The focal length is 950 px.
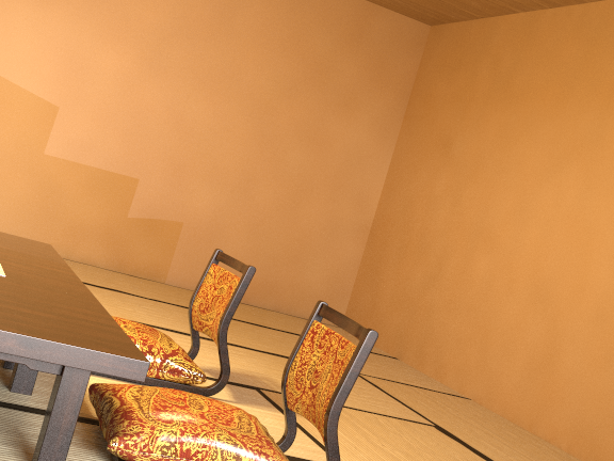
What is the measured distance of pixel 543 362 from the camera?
5.28m

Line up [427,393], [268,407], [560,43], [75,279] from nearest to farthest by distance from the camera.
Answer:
[75,279]
[268,407]
[427,393]
[560,43]

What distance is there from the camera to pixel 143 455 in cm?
246

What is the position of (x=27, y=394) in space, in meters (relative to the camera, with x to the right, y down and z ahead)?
(-0.89, 0.52, 2.97)

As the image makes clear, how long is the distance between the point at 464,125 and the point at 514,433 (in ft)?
8.05

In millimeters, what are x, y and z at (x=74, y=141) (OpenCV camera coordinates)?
(-1642, -628, 6606)

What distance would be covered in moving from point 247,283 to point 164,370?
1.52 feet

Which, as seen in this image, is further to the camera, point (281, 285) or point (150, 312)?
point (281, 285)

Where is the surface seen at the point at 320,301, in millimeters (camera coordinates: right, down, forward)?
(43, 231, 3085)

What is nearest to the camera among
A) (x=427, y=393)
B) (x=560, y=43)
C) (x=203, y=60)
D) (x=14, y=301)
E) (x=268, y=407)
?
(x=14, y=301)

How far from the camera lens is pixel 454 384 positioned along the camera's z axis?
235 inches

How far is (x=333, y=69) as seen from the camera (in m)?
7.26

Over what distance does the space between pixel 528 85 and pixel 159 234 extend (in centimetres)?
280

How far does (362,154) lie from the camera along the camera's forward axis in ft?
24.4

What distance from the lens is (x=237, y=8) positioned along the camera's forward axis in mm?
6921

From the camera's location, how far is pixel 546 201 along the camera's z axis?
563 centimetres

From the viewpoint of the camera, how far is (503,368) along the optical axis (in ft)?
18.3

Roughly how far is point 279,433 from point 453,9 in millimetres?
4226

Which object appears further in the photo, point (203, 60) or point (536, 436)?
point (203, 60)

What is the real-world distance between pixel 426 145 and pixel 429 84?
0.53m

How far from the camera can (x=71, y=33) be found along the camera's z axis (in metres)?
6.50

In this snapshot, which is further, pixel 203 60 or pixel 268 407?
pixel 203 60

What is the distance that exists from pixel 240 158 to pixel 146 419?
4652 millimetres
